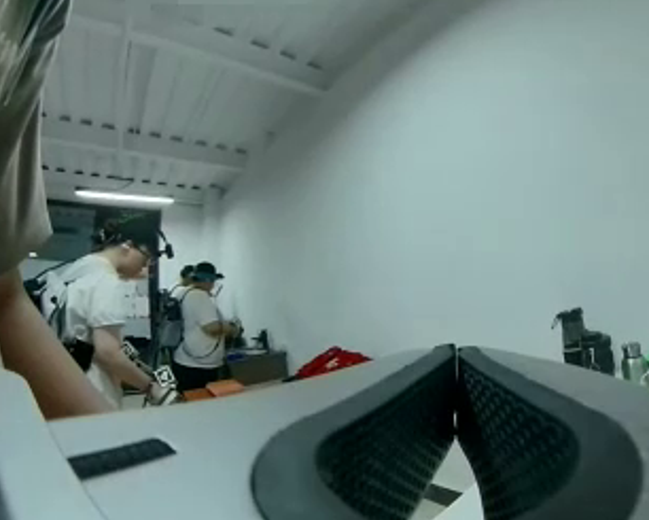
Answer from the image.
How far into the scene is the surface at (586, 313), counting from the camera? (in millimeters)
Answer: ~846 millimeters
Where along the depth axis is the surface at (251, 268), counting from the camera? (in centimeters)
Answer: ~338.7 centimeters
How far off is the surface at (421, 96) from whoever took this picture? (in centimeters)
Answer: ~145.7 centimeters
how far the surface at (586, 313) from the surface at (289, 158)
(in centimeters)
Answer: ~245.2 centimeters
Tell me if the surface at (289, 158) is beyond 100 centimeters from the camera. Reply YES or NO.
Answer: YES
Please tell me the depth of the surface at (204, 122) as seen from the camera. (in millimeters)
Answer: ~3060 millimeters
